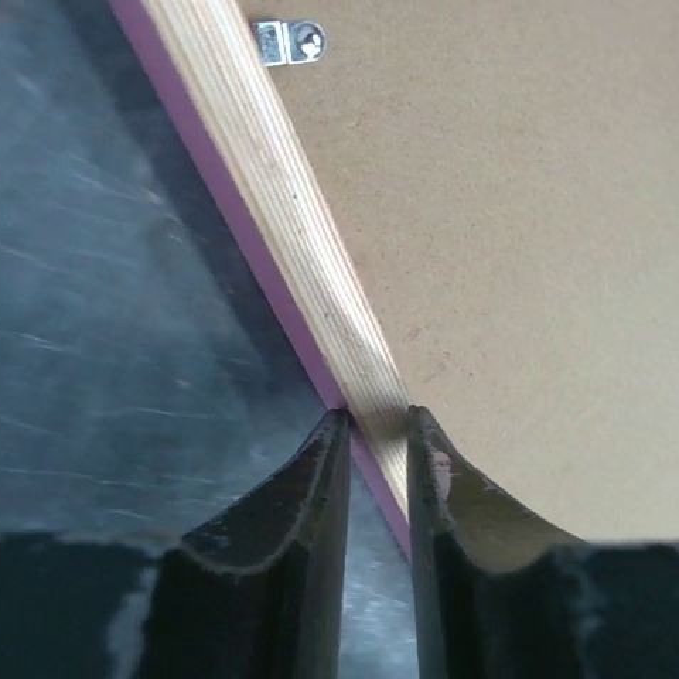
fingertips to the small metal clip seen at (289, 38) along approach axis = 4.7 cm
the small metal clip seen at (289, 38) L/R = left
